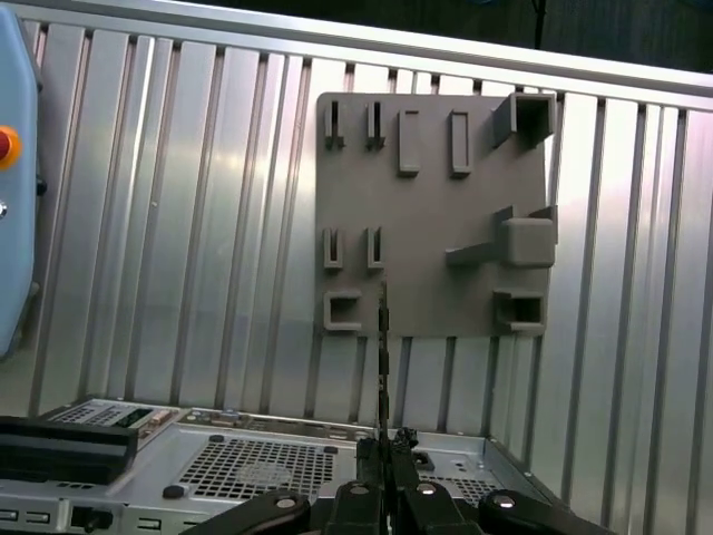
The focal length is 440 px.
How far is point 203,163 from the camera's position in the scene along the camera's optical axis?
39.0cm

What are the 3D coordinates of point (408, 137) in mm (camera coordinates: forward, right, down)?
(384, 46, -118)

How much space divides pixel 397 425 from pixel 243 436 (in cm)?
13.7

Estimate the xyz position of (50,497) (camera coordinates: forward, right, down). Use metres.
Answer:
(0.213, -0.148, 0.109)

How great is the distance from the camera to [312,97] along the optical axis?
39.6 cm

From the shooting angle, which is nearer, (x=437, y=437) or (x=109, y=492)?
(x=109, y=492)

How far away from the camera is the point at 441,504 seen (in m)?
0.107

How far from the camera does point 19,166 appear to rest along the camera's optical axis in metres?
0.343

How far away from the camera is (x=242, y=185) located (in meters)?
0.391

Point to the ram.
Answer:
(384, 347)

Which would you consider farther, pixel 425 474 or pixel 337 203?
pixel 337 203

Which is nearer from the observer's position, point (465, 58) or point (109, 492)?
point (109, 492)

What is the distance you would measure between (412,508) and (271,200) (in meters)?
0.323

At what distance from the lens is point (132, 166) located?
0.387 metres

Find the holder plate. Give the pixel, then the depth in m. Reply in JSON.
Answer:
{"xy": [435, 223], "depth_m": 0.391}

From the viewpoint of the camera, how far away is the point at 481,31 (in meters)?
1.239

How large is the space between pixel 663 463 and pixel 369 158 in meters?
0.383

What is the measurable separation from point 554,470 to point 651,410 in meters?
0.105

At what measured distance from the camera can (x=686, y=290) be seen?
15.88 inches
